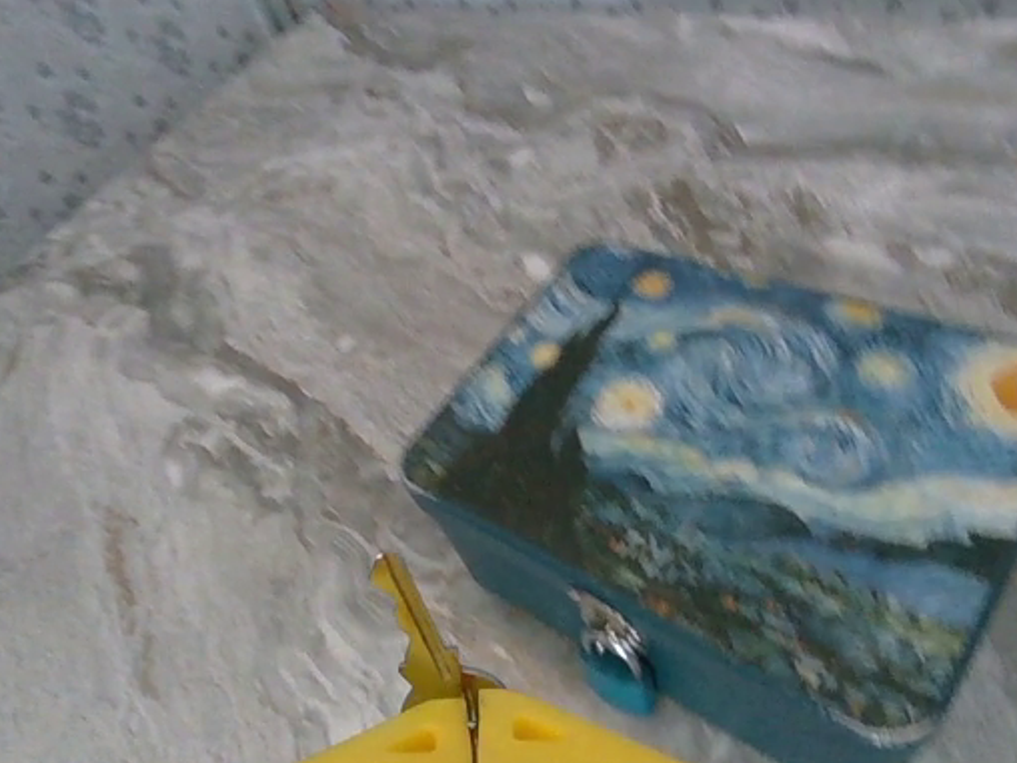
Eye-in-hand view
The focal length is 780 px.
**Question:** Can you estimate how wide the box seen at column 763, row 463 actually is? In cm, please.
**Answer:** Approx. 17.3 cm.

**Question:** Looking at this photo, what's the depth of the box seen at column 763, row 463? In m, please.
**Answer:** Approx. 0.227 m.

